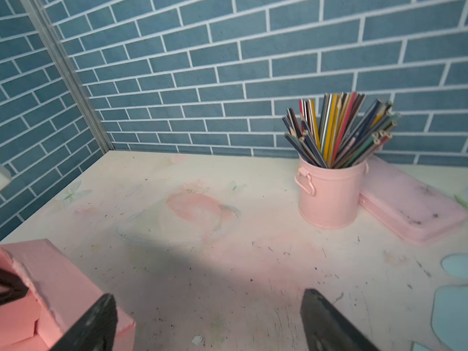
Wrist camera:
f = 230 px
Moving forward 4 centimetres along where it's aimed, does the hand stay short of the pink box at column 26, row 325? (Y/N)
Y
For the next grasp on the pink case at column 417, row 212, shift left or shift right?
right
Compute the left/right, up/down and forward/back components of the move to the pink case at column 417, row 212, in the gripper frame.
31.2 centimetres to the right, then 11.1 centimetres down, then 20.8 centimetres forward
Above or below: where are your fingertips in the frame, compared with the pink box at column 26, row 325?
above
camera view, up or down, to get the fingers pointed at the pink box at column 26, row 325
down
